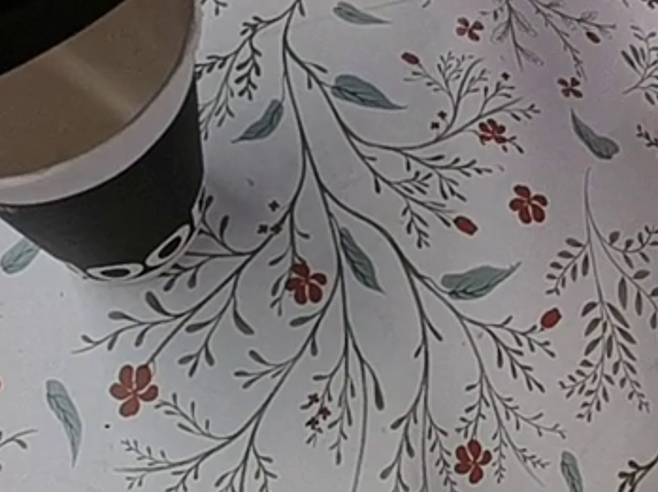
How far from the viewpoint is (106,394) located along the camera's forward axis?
0.218 metres

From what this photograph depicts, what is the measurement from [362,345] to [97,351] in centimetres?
9.8

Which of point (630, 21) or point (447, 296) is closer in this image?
point (447, 296)

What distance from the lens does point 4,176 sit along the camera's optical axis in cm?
13.6

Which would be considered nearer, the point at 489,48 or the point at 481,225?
the point at 481,225

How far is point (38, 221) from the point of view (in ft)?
0.535

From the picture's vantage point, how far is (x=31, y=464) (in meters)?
0.207

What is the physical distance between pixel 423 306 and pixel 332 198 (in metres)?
0.055

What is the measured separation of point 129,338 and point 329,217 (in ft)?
0.289

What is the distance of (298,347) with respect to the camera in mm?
228

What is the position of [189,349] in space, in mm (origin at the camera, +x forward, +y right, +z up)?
(226, -50, -37)

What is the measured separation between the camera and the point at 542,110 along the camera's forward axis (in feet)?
0.888

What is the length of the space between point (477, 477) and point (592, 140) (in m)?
0.154

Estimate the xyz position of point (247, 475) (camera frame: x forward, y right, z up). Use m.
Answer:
(0.210, -0.028, -0.079)

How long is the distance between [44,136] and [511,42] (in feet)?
0.737

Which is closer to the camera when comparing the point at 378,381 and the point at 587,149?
the point at 378,381

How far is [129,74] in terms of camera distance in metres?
0.137

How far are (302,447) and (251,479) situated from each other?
0.82 inches

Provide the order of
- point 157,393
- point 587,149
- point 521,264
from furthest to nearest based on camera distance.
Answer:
point 587,149, point 521,264, point 157,393

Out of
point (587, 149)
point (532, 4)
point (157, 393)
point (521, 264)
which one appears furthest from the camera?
point (532, 4)

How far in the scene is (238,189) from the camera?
250mm

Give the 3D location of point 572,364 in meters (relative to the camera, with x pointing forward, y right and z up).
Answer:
(0.228, 0.092, -0.045)

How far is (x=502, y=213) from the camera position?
0.822ft
